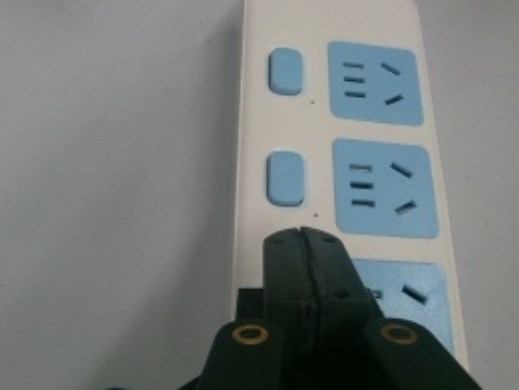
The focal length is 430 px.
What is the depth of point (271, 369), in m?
0.063
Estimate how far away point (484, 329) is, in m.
0.158
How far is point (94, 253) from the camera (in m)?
0.150
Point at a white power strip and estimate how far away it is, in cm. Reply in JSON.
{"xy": [255, 128], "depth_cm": 14.3}
